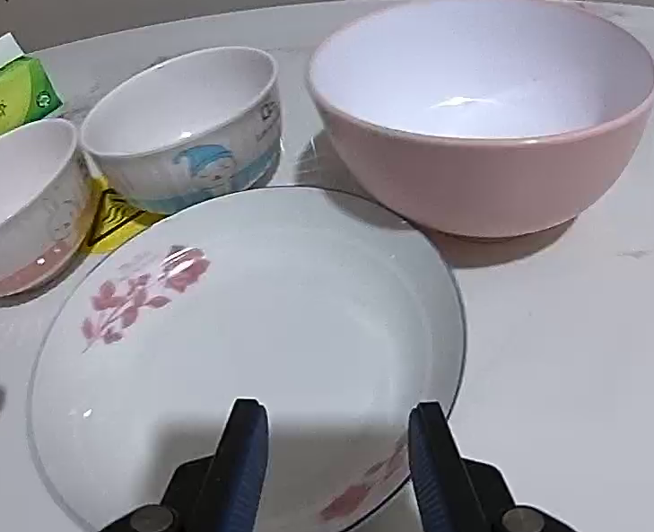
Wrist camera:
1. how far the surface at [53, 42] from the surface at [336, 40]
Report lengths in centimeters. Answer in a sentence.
The segment joining the surface at [53, 42] and the surface at [336, 40] has a length of 131.1 centimetres.
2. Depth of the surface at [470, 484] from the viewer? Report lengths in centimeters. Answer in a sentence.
The range from the camera to the surface at [470, 484] is 8.6 centimetres.
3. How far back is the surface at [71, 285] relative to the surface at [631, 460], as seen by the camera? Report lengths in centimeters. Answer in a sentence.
The surface at [71, 285] is farther from the camera than the surface at [631, 460] by 12.0 centimetres.
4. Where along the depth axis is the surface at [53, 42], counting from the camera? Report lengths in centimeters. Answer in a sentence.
Relative to the camera, the surface at [53, 42] sits at a depth of 122.8 centimetres.
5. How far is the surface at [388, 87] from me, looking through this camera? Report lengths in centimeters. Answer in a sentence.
The surface at [388, 87] appears at a camera distance of 26.6 centimetres.
